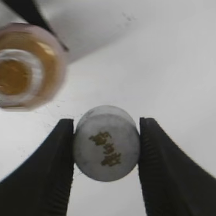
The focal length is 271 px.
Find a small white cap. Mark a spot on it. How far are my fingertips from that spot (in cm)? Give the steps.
Where the fingertips would meet: pixel (108, 138), depth ≈ 12.1 cm
Small white cap: pixel (106, 143), depth ≈ 11.2 cm
Forward = object depth - fingertip depth = 11.2 - 12.1 = -0.9 cm
Right of the fingertips ≈ 0.0 cm
Down from the fingertips ≈ 0.0 cm
Distance = √(forward² + right² + down²) = √((-0.9)² + 0.0² + 0.0²) = 0.9 cm
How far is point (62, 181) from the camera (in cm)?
9.1
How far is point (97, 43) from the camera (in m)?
0.355
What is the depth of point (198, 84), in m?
0.393
